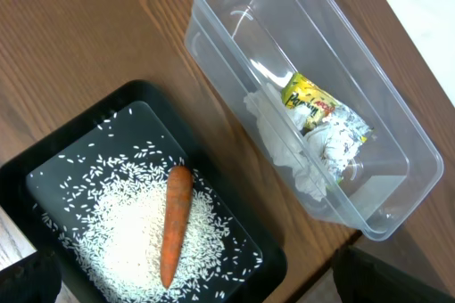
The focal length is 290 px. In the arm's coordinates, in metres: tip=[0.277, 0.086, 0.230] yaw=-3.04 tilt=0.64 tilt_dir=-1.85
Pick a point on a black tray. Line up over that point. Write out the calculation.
Black tray: pixel (25, 188)
Going straight down, the gripper lands at: (137, 217)
Offset right in the image ≈ -0.115 m
Offset up in the image ≈ 0.031 m
Image right, in the arm's axes = (cos(yaw), sin(yaw)) = (cos(-3.04), sin(-3.04)) = (-0.995, -0.101)
Image up, in the arm's axes = (-sin(yaw), cos(yaw)) = (0.101, -0.995)
Move = offset right × image right + offset up × image up = -0.115 × (-0.995, -0.101) + 0.031 × (0.101, -0.995) = (0.118, -0.019) m
Target = tip + move = (0.277, 0.086) + (0.118, -0.019) = (0.395, 0.067) m
Length of the move = √(0.118² + (-0.019)²) = 0.120 m
Lined up to begin with (within 0.02 m)? 0.120 ≥ 0.02, so no
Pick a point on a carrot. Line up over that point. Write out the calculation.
Carrot: pixel (179, 182)
Going straight down, the gripper lands at: (137, 217)
Offset right in the image ≈ 0.041 m
Offset up in the image ≈ 0.039 m
Image right, in the arm's axes = (cos(yaw), sin(yaw)) = (cos(-3.04), sin(-3.04)) = (-0.995, -0.101)
Image up, in the arm's axes = (-sin(yaw), cos(yaw)) = (0.101, -0.995)
Move = offset right × image right + offset up × image up = 0.041 × (-0.995, -0.101) + 0.039 × (0.101, -0.995) = (-0.037, -0.043) m
Target = tip + move = (0.277, 0.086) + (-0.037, -0.043) = (0.240, 0.043) m
Length of the move = √((-0.037)² + (-0.043)²) = 0.057 m
Lined up to begin with (within 0.02 m)? 0.057 ≥ 0.02, so no
